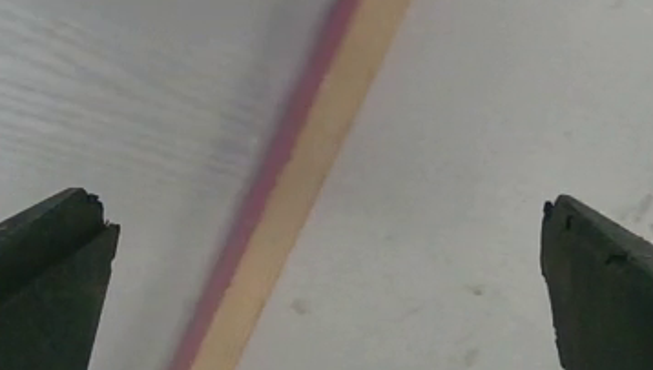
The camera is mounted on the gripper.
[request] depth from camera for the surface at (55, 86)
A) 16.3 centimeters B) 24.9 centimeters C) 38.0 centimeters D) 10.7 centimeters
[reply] B) 24.9 centimeters
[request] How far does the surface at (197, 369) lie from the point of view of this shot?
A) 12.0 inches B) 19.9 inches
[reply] A) 12.0 inches
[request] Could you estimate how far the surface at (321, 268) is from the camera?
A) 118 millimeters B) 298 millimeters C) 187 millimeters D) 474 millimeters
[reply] B) 298 millimeters
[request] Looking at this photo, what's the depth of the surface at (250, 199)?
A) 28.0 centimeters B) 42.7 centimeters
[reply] A) 28.0 centimeters
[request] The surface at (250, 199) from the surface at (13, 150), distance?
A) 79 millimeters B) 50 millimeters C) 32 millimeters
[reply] A) 79 millimeters
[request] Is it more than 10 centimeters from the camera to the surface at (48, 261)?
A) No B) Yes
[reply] B) Yes
